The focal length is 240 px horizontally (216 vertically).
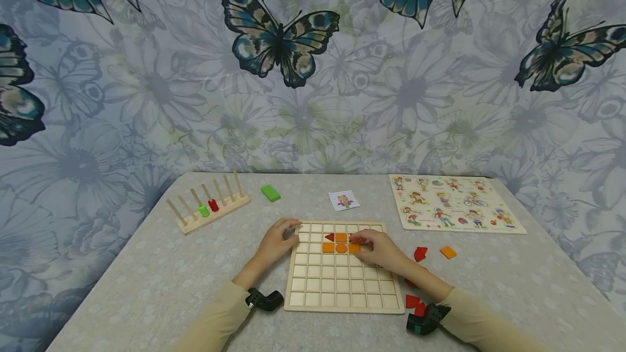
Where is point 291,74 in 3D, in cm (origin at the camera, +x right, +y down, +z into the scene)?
(-6.3, -24.5, 51.6)

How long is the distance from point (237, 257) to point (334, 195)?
0.299m

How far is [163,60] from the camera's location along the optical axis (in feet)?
1.644

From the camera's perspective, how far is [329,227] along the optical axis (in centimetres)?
57.6

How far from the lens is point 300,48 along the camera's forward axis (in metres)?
0.484

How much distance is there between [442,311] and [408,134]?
45.5 cm

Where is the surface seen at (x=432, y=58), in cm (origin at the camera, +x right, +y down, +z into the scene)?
(24.0, -27.7, 50.2)

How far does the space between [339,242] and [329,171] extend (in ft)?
0.893

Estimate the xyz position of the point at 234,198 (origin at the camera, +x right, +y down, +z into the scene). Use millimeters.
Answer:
(-230, 73, 632)

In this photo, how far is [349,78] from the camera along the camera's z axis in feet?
1.768

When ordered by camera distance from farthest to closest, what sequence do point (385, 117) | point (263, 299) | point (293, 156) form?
point (293, 156) → point (385, 117) → point (263, 299)

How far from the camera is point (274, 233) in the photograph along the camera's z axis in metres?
0.506

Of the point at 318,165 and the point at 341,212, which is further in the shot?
the point at 318,165

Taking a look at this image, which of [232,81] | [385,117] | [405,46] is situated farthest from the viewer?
[385,117]

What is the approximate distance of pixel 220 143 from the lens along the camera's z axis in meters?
0.659

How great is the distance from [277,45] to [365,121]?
28.3cm

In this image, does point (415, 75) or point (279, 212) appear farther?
point (279, 212)

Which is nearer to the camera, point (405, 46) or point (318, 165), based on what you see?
point (405, 46)

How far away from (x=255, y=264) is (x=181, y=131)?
446 mm

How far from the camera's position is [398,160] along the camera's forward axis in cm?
70.1

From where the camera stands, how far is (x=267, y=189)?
2.156 ft

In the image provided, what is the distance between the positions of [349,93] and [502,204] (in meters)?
0.518

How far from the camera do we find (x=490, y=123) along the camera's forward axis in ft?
1.958
